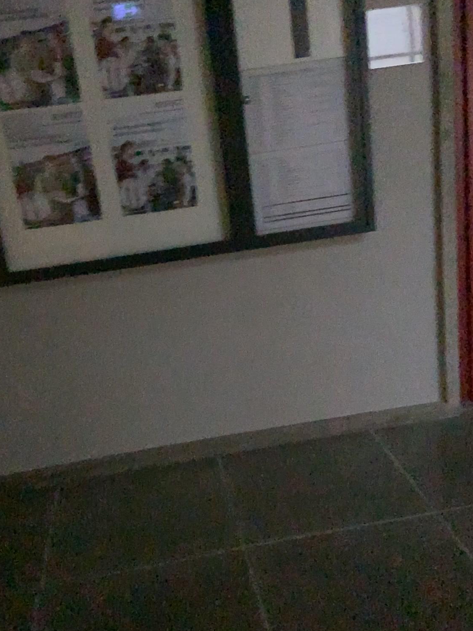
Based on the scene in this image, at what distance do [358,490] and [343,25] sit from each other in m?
1.74

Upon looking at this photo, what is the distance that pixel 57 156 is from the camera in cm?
249

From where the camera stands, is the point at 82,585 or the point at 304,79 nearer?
the point at 82,585

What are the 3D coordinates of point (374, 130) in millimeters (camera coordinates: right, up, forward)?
(547, 730, 2663)

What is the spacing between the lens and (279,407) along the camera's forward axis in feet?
9.62

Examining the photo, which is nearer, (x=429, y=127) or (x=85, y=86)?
(x=85, y=86)

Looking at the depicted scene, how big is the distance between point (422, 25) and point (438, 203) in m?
0.70

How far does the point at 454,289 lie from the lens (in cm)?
299

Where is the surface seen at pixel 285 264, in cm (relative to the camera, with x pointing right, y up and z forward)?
(20, 21, 277)

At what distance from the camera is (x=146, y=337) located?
9.05ft

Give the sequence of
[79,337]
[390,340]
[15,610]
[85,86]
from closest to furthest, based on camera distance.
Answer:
1. [15,610]
2. [85,86]
3. [79,337]
4. [390,340]

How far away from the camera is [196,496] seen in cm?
261

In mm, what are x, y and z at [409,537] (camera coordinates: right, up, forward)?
(566, -727, 2236)

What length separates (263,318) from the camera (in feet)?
9.24

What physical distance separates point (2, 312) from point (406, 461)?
5.56ft

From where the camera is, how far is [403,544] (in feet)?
7.25

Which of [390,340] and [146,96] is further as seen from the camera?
[390,340]

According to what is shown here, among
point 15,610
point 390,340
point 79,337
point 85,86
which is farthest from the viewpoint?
point 390,340

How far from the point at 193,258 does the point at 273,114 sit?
2.09ft

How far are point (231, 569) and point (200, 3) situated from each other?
1954 mm

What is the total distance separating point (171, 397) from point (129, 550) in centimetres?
70

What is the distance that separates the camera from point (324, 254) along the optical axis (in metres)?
2.78

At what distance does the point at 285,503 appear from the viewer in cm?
250
